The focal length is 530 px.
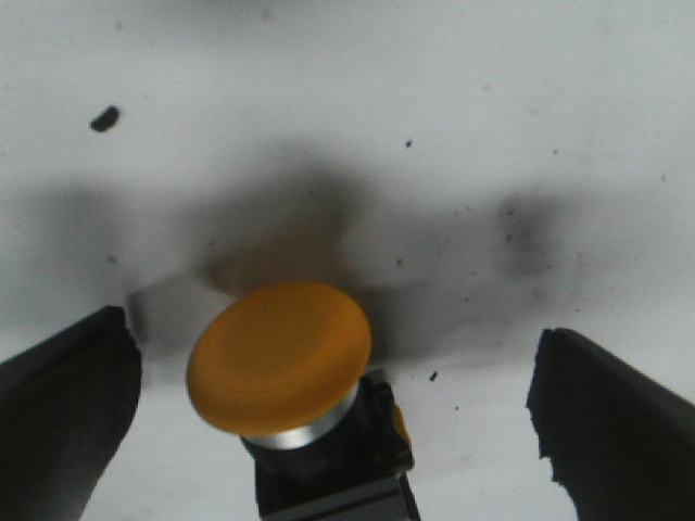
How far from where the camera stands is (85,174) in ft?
0.35

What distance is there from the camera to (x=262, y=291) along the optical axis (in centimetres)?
12.1

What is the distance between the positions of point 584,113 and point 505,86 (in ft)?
0.07

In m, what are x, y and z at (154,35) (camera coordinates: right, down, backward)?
(-0.036, -0.037, -0.099)

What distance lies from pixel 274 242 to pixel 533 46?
69mm

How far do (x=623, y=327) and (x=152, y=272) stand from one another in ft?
0.41

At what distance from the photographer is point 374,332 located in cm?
13.7

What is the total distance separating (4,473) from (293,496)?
6.7cm

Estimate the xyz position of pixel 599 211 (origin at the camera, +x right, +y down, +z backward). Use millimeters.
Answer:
(61, -6, -130)

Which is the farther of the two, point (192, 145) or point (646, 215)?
point (646, 215)

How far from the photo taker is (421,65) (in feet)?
0.35

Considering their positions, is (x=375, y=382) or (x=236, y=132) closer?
(x=236, y=132)

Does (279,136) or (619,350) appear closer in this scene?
(279,136)

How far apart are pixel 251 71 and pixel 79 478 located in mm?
76

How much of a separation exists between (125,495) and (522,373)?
11.6 centimetres

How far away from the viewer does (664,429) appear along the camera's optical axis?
6.8cm

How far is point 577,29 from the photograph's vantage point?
0.11m

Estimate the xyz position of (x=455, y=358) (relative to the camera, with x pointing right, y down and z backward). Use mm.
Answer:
(29, 33, -144)

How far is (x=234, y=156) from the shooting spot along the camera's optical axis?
0.363ft

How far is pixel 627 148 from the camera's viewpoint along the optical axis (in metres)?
0.12

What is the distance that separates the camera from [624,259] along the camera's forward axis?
0.14 metres
